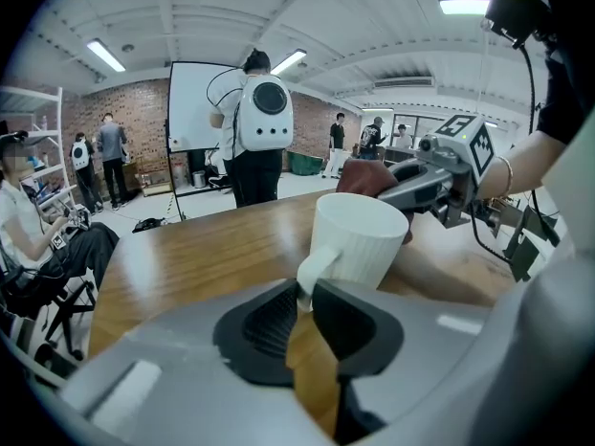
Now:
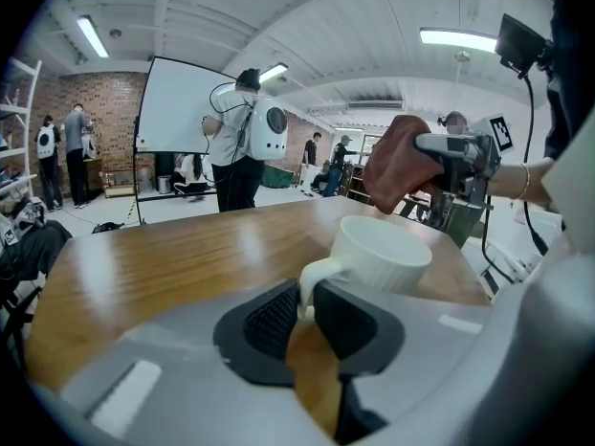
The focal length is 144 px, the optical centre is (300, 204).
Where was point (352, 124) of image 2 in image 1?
[380, 104]
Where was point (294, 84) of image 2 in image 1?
[315, 69]
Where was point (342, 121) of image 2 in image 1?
[370, 101]
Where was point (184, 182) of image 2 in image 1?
[217, 176]
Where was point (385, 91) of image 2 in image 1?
[412, 67]
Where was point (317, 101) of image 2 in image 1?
[340, 84]
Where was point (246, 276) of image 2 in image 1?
[294, 259]
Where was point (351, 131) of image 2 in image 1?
[380, 111]
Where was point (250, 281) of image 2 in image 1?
[298, 264]
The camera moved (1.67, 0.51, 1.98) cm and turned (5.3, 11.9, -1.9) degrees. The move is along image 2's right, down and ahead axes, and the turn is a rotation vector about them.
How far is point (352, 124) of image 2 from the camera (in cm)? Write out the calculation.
Match in image 1: (380, 104)
Lens distortion: too large to triangulate
Depth ≈ 439.4 cm
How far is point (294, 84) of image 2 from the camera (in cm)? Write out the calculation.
Match in image 1: (315, 69)
Lens distortion: too large to triangulate
Depth ≈ 283.0 cm
